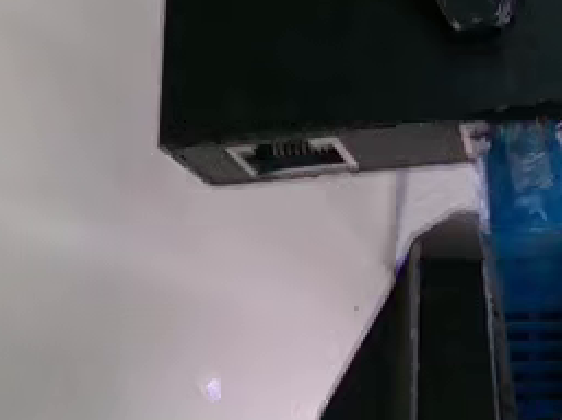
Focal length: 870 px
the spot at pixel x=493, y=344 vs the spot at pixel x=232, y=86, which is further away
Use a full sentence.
Given the spot at pixel x=493, y=344 and the spot at pixel x=232, y=86, the farther one from the lens is the spot at pixel x=232, y=86.
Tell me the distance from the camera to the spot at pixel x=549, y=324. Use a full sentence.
Relative to the camera, the spot at pixel x=549, y=324 sits at a depth of 3.3 inches.
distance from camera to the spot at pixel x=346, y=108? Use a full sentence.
In camera coordinates, the spot at pixel x=346, y=108 has a depth of 3.8 inches.
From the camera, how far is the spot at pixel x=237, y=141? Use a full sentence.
From the lens, the spot at pixel x=237, y=141 is about 4.0 inches away.
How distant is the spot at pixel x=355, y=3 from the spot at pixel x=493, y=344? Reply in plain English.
Straight-line distance, the spot at pixel x=493, y=344 to the spot at pixel x=355, y=3: 1.8 inches.
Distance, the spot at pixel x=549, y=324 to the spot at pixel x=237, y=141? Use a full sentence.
The Euclidean distance from the spot at pixel x=549, y=324 to the spot at pixel x=237, y=141 measures 1.6 inches.
